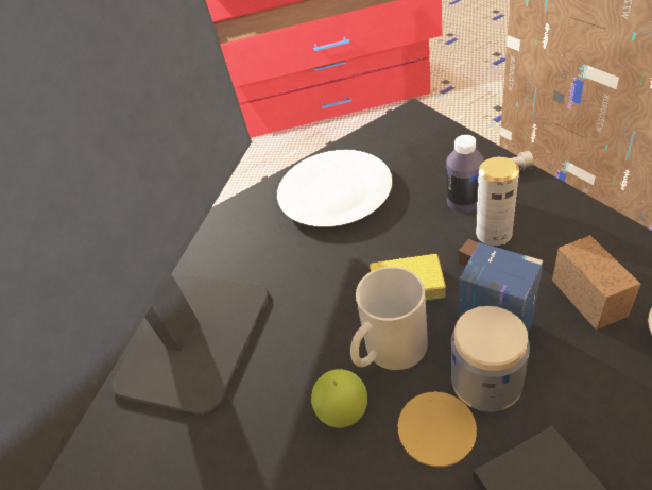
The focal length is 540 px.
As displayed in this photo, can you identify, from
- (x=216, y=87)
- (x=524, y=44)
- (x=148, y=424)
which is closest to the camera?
(x=148, y=424)

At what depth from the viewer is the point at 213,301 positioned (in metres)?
0.829

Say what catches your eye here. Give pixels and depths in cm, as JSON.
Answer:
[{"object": "box", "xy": [595, 282], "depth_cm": 66.6}, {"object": "jar", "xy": [489, 358], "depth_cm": 57.7}, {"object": "mug", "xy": [393, 334], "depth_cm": 64.8}, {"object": "monitor", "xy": [104, 215], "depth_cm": 58.8}]

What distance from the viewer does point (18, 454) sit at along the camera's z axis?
0.511 m

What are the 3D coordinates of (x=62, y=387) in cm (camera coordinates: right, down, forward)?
(-26.9, 14.5, 55.4)

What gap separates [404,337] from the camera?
65.5cm

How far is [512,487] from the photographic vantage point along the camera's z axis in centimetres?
56.1

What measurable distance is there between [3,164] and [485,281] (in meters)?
0.500

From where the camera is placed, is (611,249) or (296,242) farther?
(296,242)

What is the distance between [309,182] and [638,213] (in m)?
0.717

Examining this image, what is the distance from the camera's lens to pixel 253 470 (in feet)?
2.121

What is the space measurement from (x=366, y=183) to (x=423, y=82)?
1.426 metres

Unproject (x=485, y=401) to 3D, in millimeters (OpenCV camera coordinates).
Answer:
(184, 180, 624)

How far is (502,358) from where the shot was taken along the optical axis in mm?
574

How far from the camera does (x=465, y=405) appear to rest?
0.653 meters

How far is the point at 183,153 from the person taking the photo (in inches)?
28.14

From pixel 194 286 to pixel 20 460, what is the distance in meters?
0.379
